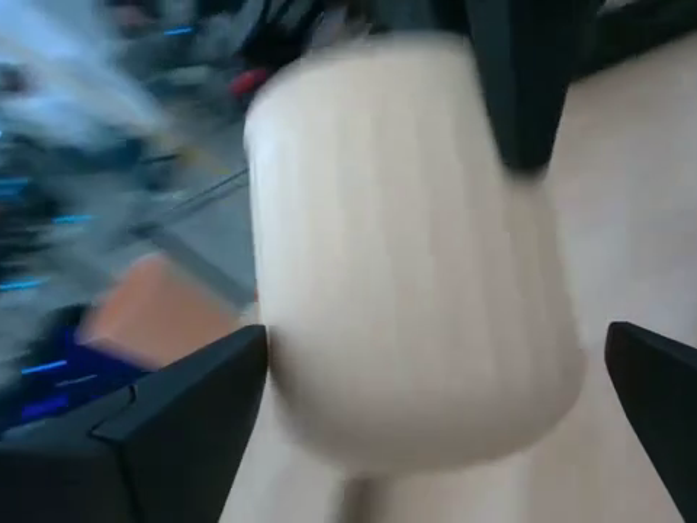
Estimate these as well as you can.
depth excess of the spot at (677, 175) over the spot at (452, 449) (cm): 21
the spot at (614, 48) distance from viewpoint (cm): 41
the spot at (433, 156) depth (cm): 10
